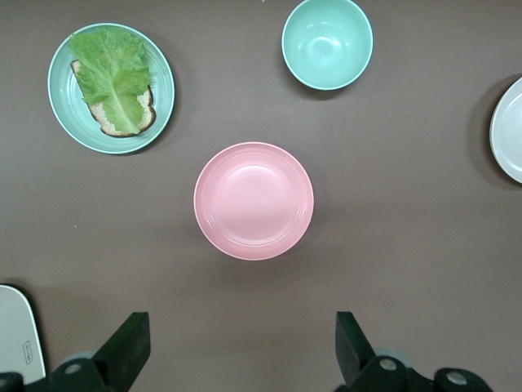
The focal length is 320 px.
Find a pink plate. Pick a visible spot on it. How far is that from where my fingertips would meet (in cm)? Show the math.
Where the fingertips would meet: at (243, 319), depth ≈ 16.4 cm
Pink plate: at (254, 192), depth ≈ 54.2 cm
Ahead = object depth - fingertip depth = 54.2 - 16.4 = 37.8 cm
Right of the fingertips ≈ -0.5 cm
Down from the fingertips ≈ -7.5 cm
Distance = √(ahead² + right² + down²) = √(37.8² + (-0.5)² + (-7.5)²) = 38.5 cm
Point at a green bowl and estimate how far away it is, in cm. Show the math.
Location: (327, 41)
Edge pixels: (281, 44), (372, 44)
Apparent span = 372 - 281 = 91 px
Physical span ≈ 13.3 cm
Distance = focal length × physical span / apparent span = 320 × 13.3 / 91 = 46.8 cm
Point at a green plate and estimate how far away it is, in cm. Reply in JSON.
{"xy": [69, 108], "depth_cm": 51.4}
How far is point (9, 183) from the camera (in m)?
0.54
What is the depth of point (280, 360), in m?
0.58
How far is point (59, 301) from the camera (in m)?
0.57
